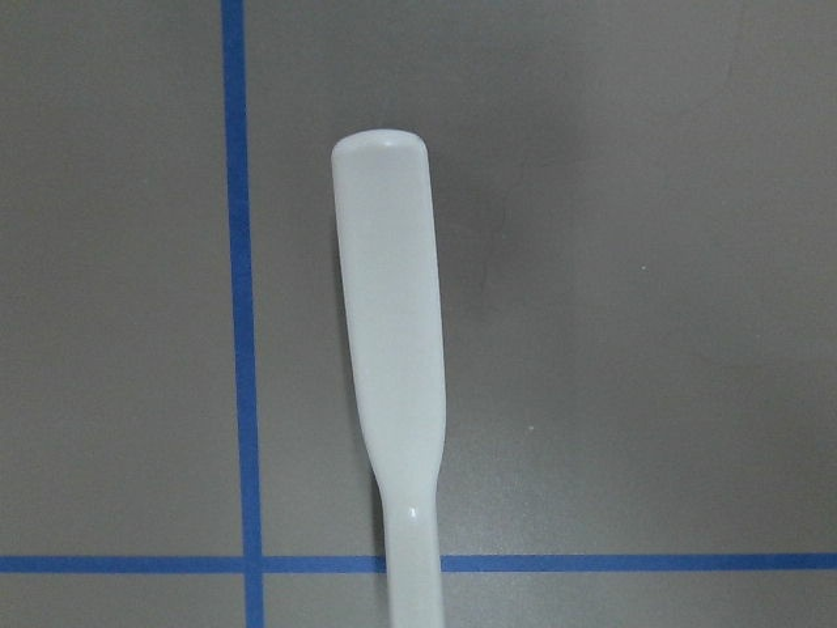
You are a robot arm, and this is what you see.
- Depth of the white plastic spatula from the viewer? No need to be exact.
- 24 centimetres
